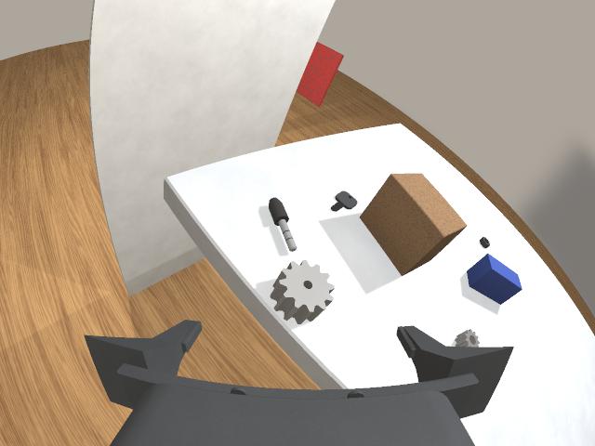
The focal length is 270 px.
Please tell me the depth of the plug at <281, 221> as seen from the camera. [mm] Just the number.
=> 226
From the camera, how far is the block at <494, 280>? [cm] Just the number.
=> 26.0
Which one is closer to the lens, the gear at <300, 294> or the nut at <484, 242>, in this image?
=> gear
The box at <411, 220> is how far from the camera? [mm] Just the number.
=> 230
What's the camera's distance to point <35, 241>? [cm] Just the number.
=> 82.3
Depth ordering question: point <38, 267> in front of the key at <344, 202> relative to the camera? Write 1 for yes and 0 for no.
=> 0
